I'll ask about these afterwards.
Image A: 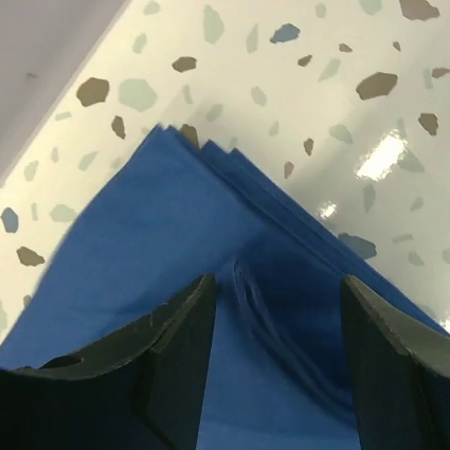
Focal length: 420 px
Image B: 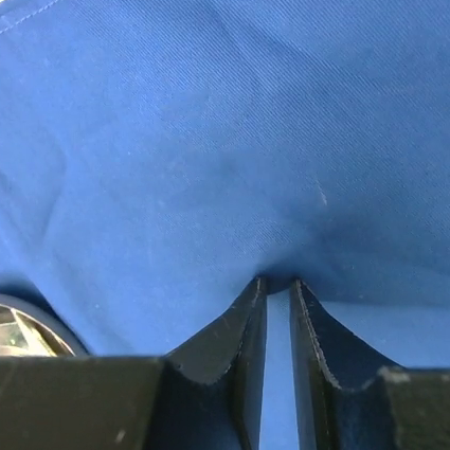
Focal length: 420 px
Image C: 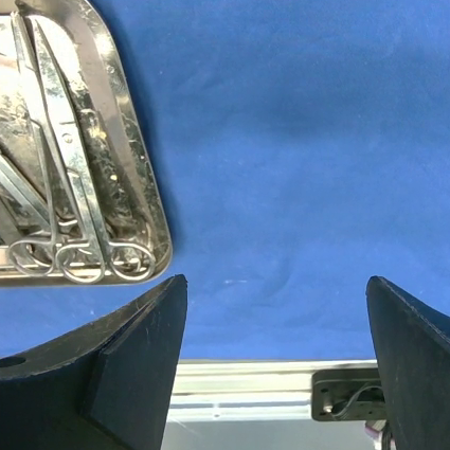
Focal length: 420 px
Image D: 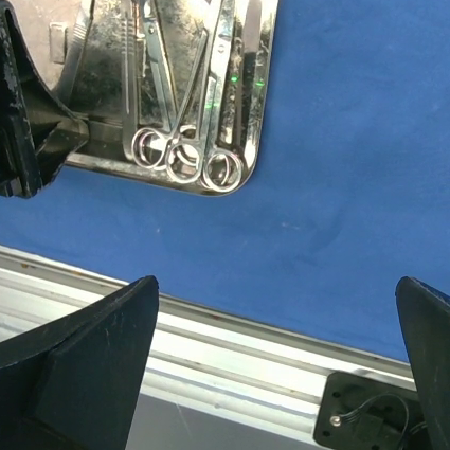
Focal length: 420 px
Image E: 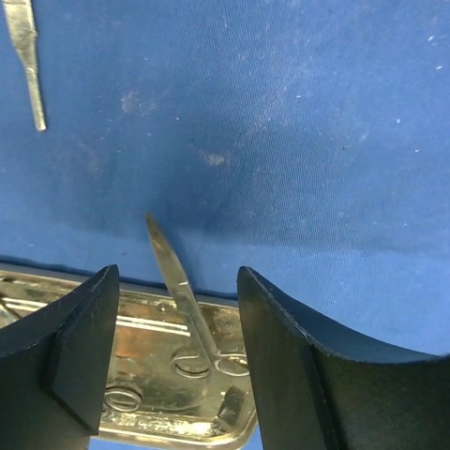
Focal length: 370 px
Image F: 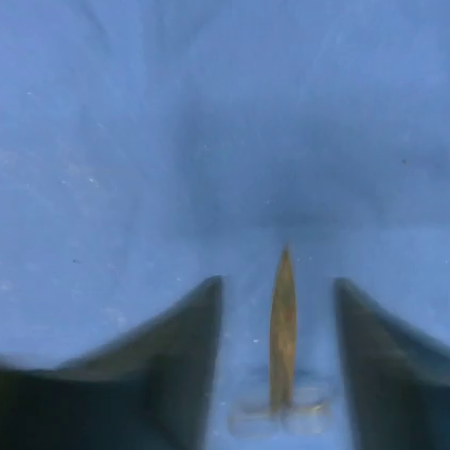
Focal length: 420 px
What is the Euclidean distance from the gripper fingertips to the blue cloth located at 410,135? 7.7 centimetres
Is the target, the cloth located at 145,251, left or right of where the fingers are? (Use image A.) Left
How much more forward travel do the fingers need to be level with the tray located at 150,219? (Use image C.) 6.5 centimetres
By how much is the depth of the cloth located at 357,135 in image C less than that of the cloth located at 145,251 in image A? 4.8 centimetres
